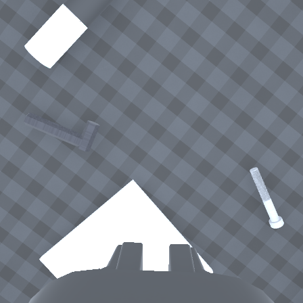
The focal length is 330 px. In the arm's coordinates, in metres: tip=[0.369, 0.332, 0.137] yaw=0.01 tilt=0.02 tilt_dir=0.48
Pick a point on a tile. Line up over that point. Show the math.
Tile: pixel (114, 229)
Spot straight below the gripper: (154, 195)
Error right in the picture ~ -0.028 m
Error up in the picture ~ -0.025 m
Picture right, in the arm's axes = (cos(yaw), sin(yaw)) = (cos(0.01), sin(0.01)) = (1.000, 0.010)
Picture up, in the arm's axes = (-sin(yaw), cos(yaw)) = (-0.010, 1.000)
Move = error right * picture right + error up * picture up = -0.028 * (1.000, 0.010) + (-0.025) * (-0.010, 1.000) = (-0.028, -0.025) m
Goal = tip + move = (0.369, 0.332) + (-0.028, -0.025) = (0.341, 0.307) m
Length of the move = sqrt((-0.028)**2 + (-0.025)**2) = 0.038 m
Already lined up (within 0.02 m)? 0.038 >= 0.02, so no
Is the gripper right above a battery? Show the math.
Battery: pixel (74, 17)
Spot straight below the gripper: (154, 195)
Error right in the picture ~ -0.053 m
Error up in the picture ~ 0.119 m
Picture right, in the arm's axes = (cos(yaw), sin(yaw)) = (cos(0.01), sin(0.01)) = (1.000, 0.010)
Picture up, in the arm's axes = (-sin(yaw), cos(yaw)) = (-0.010, 1.000)
Move = error right * picture right + error up * picture up = -0.053 * (1.000, 0.010) + 0.119 * (-0.010, 1.000) = (-0.054, 0.118) m
Goal = tip + move = (0.369, 0.332) + (-0.054, 0.118) = (0.315, 0.450) m
Length of the move = sqrt((-0.054)**2 + 0.118**2) = 0.130 m
Lined up (within 0.02 m)? 0.130 >= 0.02, so no
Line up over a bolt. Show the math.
Bolt: pixel (266, 199)
Spot straight below the gripper: (154, 195)
Error right in the picture ~ 0.078 m
Error up in the picture ~ 0.001 m
Picture right, in the arm's axes = (cos(yaw), sin(yaw)) = (cos(0.01), sin(0.01)) = (1.000, 0.010)
Picture up, in the arm's axes = (-sin(yaw), cos(yaw)) = (-0.010, 1.000)
Move = error right * picture right + error up * picture up = 0.078 * (1.000, 0.010) + 0.001 * (-0.010, 1.000) = (0.078, 0.002) m
Goal = tip + move = (0.369, 0.332) + (0.078, 0.002) = (0.447, 0.334) m
Length of the move = sqrt(0.078**2 + 0.002**2) = 0.078 m
Already lined up (within 0.02 m)? 0.078 >= 0.02, so no
